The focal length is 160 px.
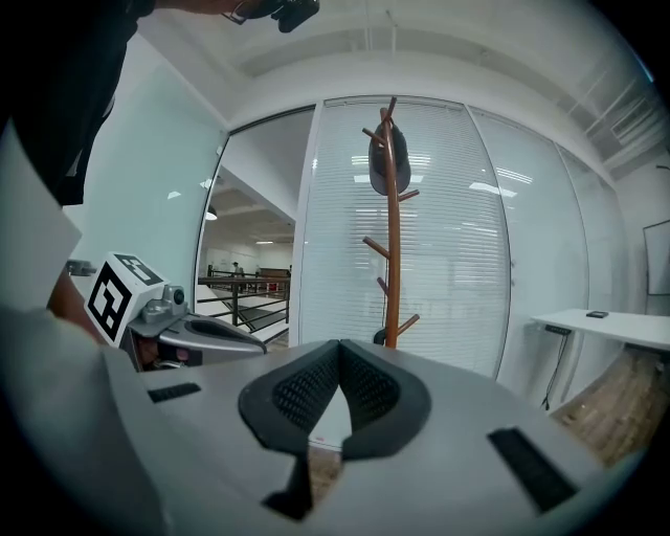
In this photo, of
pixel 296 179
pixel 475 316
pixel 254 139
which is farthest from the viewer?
pixel 296 179

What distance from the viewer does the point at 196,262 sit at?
98.4cm

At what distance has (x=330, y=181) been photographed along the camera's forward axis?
76.5 cm

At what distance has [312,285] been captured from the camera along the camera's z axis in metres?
0.733

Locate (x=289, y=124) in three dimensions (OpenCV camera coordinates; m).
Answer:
(-0.515, -1.545, 1.352)

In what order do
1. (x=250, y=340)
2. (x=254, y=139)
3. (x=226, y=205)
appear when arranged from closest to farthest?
1. (x=250, y=340)
2. (x=254, y=139)
3. (x=226, y=205)

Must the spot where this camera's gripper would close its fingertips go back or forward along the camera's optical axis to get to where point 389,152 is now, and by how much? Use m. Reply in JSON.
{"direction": "forward", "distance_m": 0.319}

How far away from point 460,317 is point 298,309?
0.753 metres

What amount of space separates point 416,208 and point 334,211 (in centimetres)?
38.9

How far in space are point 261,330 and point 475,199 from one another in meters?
3.037

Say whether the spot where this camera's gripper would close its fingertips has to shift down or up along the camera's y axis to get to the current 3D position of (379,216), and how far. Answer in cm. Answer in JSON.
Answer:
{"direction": "up", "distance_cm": 28.0}

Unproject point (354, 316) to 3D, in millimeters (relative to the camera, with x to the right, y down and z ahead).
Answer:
(80, 232, 688)

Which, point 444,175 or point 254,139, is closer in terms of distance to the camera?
point 444,175

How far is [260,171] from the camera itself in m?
1.809

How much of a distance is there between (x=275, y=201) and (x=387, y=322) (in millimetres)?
2616

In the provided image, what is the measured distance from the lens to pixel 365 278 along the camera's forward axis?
69.2cm

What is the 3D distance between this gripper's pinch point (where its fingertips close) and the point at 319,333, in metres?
0.663

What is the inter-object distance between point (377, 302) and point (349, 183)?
59.0 centimetres

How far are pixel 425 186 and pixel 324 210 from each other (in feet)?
1.705

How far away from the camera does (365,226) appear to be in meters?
0.711

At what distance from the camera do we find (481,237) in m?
0.596

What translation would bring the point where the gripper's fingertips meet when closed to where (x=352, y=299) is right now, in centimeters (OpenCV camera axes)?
(7.7, 10.3, 58.9)

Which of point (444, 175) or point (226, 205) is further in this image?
point (226, 205)

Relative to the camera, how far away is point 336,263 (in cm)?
72.1

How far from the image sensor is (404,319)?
64.5 cm

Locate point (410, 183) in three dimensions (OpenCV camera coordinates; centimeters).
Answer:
(36.6, -40.1, 68.7)

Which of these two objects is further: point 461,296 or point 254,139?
point 254,139
